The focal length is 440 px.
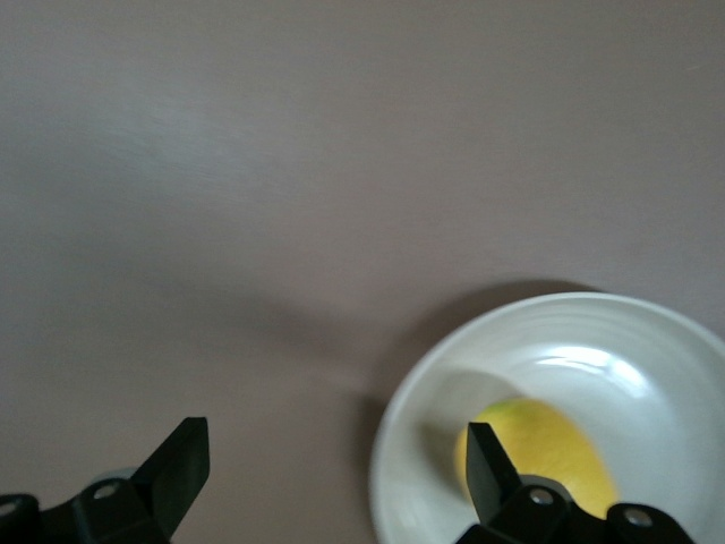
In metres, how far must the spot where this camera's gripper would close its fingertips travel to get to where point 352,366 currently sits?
0.079

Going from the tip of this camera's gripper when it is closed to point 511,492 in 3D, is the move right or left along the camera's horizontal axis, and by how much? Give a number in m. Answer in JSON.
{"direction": "right", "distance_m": 0.048}

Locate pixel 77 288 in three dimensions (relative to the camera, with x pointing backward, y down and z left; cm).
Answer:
(-24.6, 0.7, 16.3)

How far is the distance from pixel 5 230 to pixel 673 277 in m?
0.366

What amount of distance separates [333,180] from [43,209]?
0.164 meters

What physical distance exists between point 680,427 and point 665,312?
6.6 centimetres

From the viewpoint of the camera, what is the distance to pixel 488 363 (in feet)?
0.747

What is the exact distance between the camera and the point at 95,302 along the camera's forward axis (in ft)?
0.808

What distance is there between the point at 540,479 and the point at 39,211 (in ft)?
0.912

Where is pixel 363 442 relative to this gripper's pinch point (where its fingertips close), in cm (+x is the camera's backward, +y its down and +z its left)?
(-8.1, 3.1, -0.9)

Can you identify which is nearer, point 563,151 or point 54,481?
point 563,151

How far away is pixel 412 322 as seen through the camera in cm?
23.8

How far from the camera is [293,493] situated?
0.250m

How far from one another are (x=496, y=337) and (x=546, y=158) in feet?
0.317

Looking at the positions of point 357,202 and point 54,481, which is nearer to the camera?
point 357,202

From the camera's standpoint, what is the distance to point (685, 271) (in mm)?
228

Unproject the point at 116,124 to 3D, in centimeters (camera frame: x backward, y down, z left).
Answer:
(-23.7, -8.3, 13.6)

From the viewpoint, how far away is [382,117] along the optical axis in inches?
9.05

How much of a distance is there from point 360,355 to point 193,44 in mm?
189

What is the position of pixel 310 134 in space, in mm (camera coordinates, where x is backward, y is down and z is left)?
(-232, -76, 29)

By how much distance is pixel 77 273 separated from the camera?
0.805 ft

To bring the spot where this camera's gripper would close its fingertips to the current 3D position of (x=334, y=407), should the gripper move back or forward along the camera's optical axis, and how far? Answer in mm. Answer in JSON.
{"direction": "forward", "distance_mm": 80}

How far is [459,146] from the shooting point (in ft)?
0.752

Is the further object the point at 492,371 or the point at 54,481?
the point at 54,481

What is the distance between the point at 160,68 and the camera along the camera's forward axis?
23.3 cm
